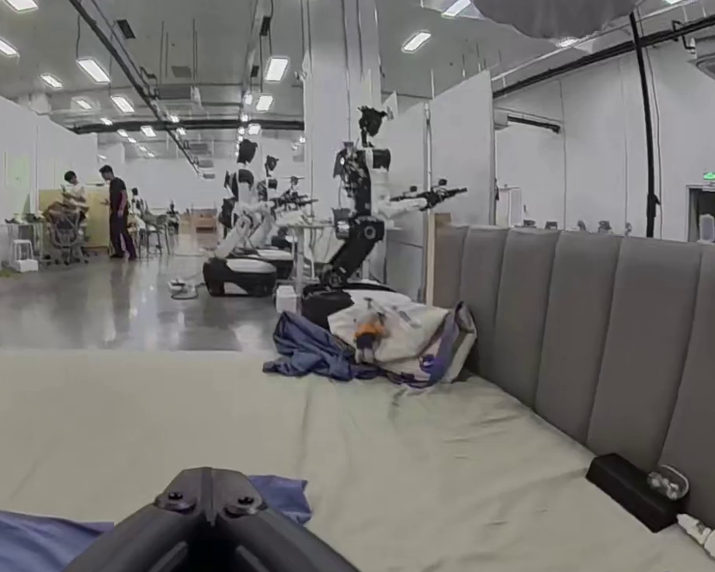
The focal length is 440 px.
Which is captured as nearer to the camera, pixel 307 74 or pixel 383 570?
pixel 383 570

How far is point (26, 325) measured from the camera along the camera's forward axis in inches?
106.71

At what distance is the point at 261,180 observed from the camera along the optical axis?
176.80 inches

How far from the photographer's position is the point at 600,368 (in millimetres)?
694

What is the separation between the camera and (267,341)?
9.389 feet

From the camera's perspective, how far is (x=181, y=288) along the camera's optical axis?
419.9cm

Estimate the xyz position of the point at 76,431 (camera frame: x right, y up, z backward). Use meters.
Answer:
(-0.441, -0.243, -0.585)

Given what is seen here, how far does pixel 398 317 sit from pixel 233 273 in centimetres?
324.9

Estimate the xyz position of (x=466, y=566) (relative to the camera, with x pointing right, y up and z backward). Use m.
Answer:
(0.142, -0.302, -0.429)

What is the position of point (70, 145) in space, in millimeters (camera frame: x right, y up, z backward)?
(-4732, 2503, -6137)

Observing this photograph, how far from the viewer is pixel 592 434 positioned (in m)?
0.69

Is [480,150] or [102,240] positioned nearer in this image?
[480,150]

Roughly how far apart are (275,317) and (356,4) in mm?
5010

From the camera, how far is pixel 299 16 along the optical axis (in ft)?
20.00

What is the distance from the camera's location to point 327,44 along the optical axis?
5836 mm

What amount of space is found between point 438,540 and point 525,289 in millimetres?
557

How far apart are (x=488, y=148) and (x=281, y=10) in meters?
5.16

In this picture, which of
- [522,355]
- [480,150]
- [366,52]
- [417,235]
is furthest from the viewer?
[366,52]

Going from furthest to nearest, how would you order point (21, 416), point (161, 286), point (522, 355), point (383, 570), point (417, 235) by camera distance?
point (161, 286) → point (417, 235) → point (522, 355) → point (21, 416) → point (383, 570)

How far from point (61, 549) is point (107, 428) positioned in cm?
30.7

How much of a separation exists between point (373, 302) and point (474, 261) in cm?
28.6

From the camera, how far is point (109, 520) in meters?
0.41

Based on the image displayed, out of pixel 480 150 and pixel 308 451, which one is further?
pixel 480 150
